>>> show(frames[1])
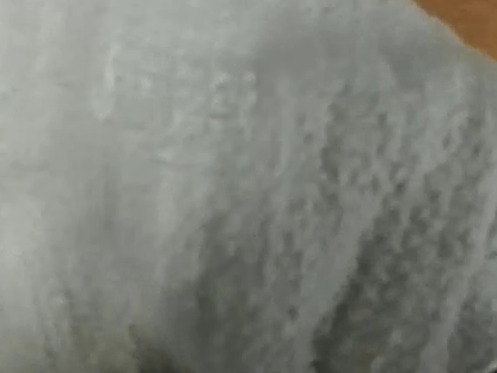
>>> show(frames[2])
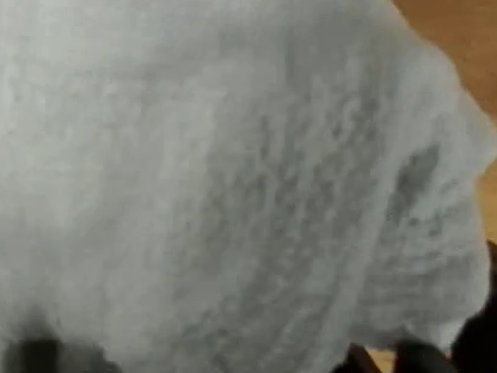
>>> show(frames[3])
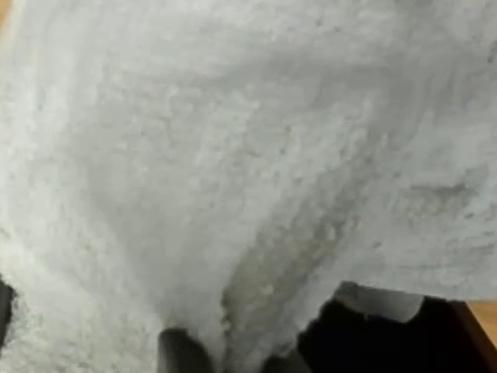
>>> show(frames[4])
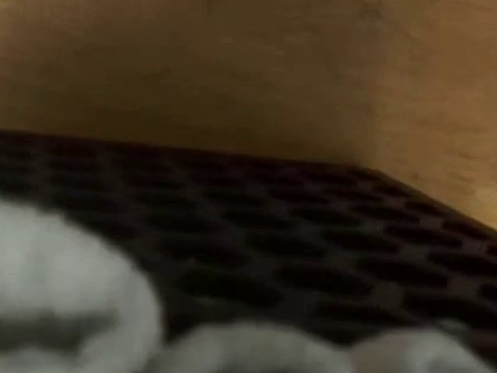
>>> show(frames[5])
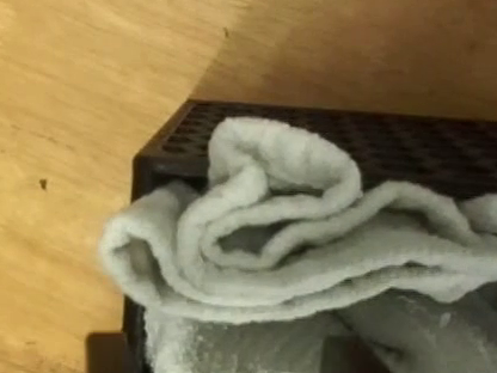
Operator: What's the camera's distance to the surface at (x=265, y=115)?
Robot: 32.5cm
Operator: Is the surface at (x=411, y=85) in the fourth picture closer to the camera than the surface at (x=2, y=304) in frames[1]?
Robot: no
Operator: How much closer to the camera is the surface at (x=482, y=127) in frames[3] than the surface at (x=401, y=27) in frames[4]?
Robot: 6.8cm
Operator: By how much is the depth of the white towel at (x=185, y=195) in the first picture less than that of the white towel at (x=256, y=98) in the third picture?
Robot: 2.5cm
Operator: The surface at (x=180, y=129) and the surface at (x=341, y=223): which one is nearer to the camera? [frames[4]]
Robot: the surface at (x=341, y=223)
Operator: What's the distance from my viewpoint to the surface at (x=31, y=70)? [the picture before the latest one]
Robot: 21.9cm
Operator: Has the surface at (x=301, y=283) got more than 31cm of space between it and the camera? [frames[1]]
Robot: no
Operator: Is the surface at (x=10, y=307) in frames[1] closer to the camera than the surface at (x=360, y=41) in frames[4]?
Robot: yes
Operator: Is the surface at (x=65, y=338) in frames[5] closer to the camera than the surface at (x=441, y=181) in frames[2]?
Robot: no
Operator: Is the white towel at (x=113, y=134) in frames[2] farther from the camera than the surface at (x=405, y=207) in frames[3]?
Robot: no
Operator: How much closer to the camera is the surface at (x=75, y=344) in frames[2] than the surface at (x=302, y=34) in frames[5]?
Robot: 19.7cm
